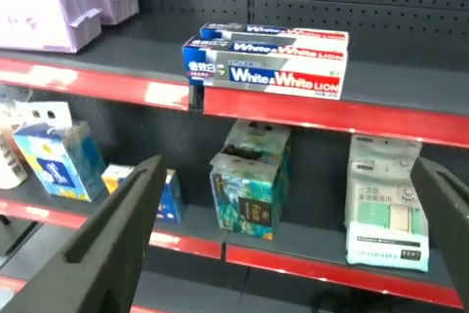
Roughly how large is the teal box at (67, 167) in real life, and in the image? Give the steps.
Physical size ≈ 19.5 cm
Edges: (46, 124), (84, 200)
Size in pixels = √((84 − 46)² + (200 − 124)²) = 85 px
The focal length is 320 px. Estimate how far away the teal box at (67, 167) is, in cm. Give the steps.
Depth = focal length × physical size ÷ size in pixels = 320 × 19.5 ÷ 85 = 73.4 cm
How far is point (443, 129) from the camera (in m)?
0.426
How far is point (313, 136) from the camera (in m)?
0.837
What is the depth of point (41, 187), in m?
0.839
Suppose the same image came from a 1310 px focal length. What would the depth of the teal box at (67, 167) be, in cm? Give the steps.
Depth = focal length × physical size ÷ size in pixels = 1310 × 19.5 ÷ 85 = 300.5 cm
